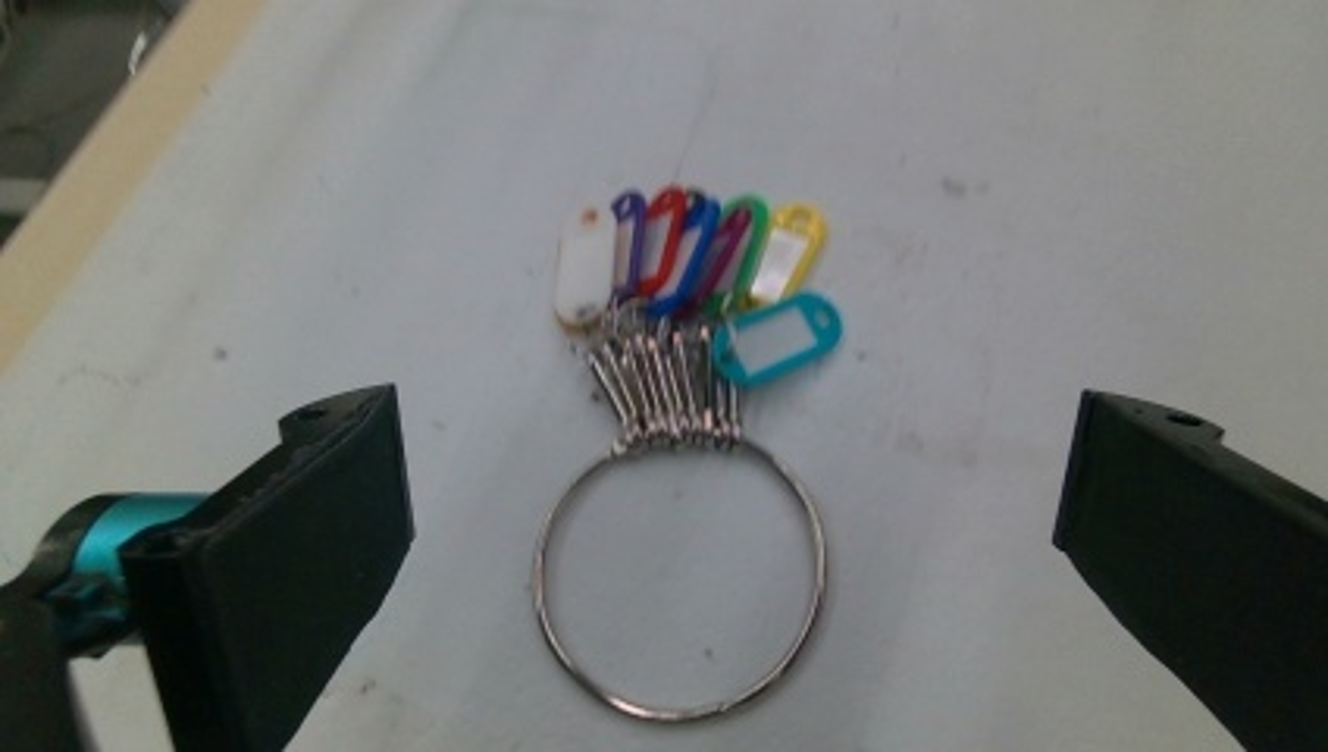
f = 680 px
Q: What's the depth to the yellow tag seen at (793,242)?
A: 24.2 centimetres.
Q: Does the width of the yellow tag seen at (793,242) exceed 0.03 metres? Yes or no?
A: No.
